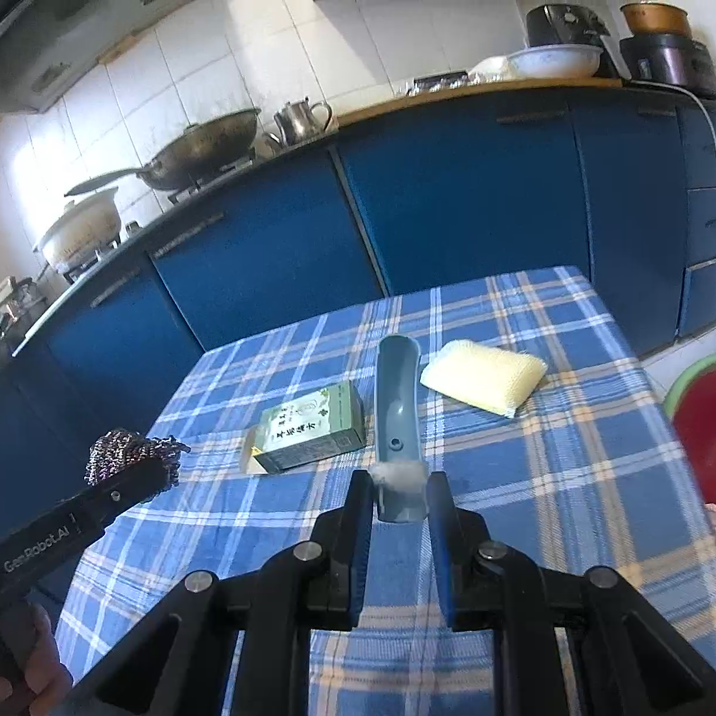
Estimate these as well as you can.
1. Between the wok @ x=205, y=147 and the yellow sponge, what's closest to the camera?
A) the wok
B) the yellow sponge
B
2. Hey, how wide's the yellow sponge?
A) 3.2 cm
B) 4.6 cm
B
